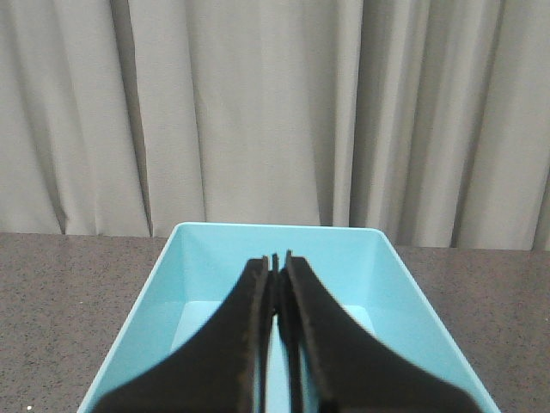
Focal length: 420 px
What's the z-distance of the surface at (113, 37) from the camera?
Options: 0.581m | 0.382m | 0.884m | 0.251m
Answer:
0.581m
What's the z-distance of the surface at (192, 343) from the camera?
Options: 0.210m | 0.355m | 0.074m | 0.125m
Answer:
0.074m
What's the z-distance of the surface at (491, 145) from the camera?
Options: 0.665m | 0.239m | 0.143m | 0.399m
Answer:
0.665m
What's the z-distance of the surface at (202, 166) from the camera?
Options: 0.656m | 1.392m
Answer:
0.656m
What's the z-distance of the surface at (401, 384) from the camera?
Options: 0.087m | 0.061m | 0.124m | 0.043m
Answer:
0.061m
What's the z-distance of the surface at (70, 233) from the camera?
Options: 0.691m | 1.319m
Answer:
0.691m
